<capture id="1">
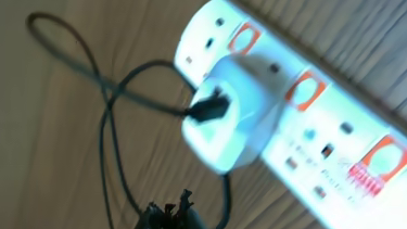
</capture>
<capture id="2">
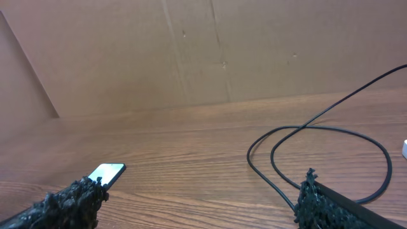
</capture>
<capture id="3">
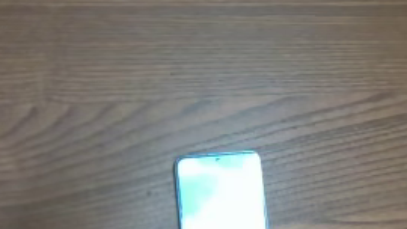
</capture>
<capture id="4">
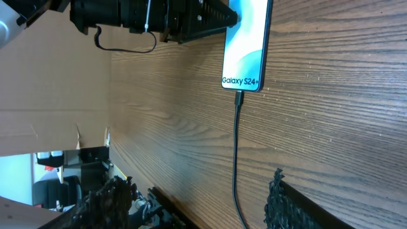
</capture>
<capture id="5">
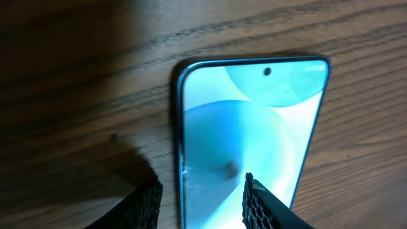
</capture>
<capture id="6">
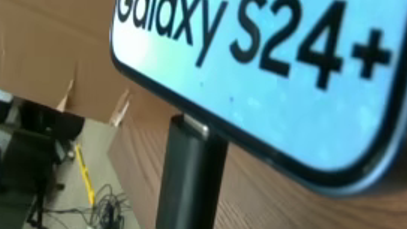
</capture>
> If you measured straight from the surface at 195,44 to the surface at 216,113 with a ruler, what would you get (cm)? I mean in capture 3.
My estimate is 6.8 cm.
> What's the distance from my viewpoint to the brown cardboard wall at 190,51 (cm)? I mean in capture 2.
About 62.1 cm.
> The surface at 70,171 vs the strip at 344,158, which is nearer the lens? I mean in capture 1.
The nearer one is the strip at 344,158.
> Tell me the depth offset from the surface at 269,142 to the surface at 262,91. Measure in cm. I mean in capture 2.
It's 18.4 cm deeper.
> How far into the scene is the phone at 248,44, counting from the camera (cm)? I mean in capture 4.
Somewhere near 29.4 cm.
